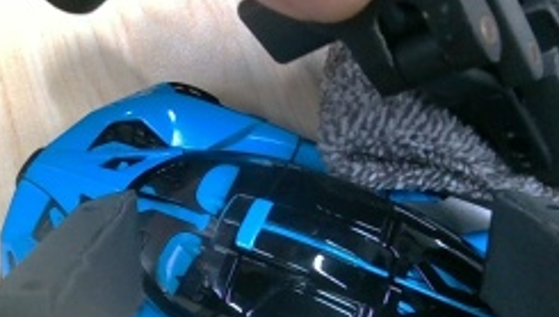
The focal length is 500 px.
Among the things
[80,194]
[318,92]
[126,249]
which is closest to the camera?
[126,249]

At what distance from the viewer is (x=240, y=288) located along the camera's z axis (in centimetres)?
8.8

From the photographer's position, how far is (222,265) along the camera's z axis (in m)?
0.09

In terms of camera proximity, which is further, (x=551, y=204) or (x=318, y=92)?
(x=318, y=92)

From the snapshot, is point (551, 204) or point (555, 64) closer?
point (551, 204)

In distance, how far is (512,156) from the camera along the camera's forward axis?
4.66 inches

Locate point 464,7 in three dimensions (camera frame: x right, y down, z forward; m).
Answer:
(0.028, -0.023, 0.078)

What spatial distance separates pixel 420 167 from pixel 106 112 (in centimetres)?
7.3

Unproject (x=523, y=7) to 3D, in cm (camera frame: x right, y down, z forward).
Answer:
(5.8, -3.6, 12.2)

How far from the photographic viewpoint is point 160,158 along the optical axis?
0.10 metres

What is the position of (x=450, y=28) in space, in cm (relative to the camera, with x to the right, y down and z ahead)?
(2.7, -2.0, 8.0)

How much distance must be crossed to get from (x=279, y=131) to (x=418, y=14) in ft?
0.13

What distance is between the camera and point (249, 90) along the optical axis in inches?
6.47

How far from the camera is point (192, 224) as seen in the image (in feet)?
0.31

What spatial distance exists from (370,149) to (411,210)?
0.02 meters

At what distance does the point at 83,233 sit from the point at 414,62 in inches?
2.40

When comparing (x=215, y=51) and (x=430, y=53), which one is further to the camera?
(x=215, y=51)

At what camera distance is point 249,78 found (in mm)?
167

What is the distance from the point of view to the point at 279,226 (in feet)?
0.30

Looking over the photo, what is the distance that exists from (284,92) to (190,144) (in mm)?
64

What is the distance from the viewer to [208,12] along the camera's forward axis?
181 mm

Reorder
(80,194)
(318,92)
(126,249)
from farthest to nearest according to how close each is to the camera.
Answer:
(318,92)
(80,194)
(126,249)

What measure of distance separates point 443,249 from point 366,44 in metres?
0.04
